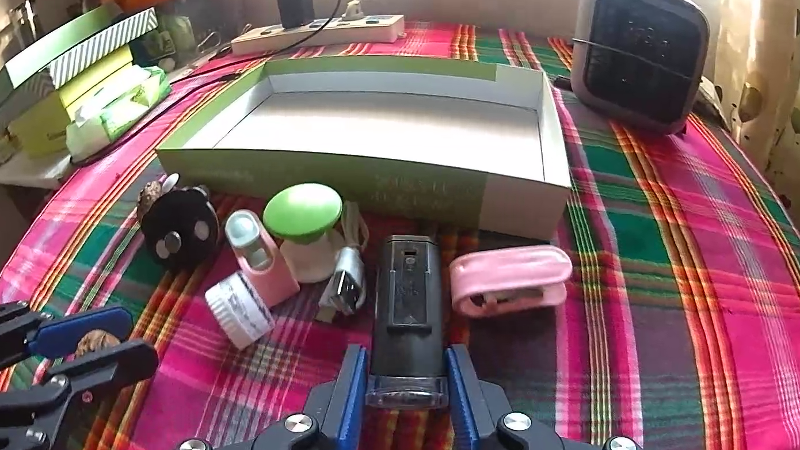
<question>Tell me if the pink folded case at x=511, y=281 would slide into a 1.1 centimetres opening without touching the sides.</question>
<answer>No.</answer>
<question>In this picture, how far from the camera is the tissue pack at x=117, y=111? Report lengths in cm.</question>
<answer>26.2 centimetres.</answer>
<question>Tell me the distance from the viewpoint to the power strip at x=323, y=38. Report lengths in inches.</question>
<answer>15.4 inches.</answer>
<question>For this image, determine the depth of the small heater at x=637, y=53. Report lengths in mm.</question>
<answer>195 millimetres.</answer>
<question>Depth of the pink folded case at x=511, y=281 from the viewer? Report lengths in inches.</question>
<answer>4.8 inches.</answer>
